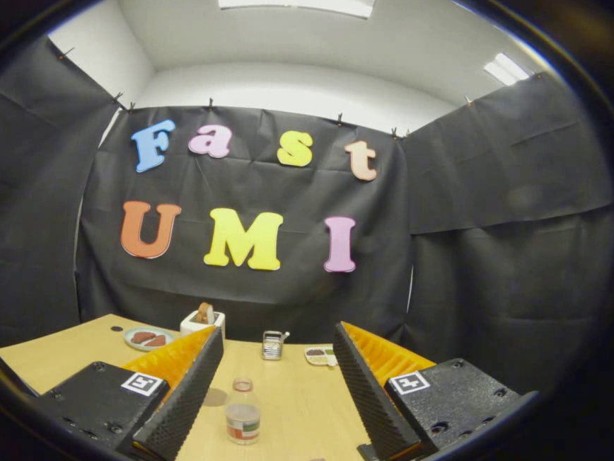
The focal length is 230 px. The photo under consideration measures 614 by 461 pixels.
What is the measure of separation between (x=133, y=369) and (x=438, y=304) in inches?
46.52

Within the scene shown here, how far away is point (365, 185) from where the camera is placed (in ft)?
4.116

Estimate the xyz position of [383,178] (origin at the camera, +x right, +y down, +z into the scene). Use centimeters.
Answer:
(45.3, -34.8, 127.5)

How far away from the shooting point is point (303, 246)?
3.562 feet

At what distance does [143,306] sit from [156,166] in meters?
0.881

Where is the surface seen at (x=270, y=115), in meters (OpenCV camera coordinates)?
(-0.208, -0.844, 1.305)

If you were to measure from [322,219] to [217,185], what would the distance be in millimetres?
564

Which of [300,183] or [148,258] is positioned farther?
[300,183]

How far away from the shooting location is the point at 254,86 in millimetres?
1427

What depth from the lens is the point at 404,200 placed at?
4.202 feet

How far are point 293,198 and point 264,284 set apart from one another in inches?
19.92

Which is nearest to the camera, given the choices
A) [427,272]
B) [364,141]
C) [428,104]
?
[427,272]

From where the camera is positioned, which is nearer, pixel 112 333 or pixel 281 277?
pixel 112 333

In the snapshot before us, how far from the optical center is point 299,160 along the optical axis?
1.241 meters

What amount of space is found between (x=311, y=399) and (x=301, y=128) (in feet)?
4.948

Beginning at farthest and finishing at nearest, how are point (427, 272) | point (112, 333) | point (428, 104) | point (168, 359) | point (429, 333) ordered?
point (428, 104), point (427, 272), point (429, 333), point (112, 333), point (168, 359)

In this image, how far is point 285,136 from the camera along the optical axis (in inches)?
50.27

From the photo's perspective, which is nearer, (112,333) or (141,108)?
(112,333)

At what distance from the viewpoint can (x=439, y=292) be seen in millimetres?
958

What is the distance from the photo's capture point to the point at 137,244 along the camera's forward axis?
3.041 feet

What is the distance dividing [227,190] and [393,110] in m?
1.565

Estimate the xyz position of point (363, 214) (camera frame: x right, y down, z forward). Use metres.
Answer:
(0.293, -0.097, 1.178)

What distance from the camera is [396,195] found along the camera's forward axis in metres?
1.278
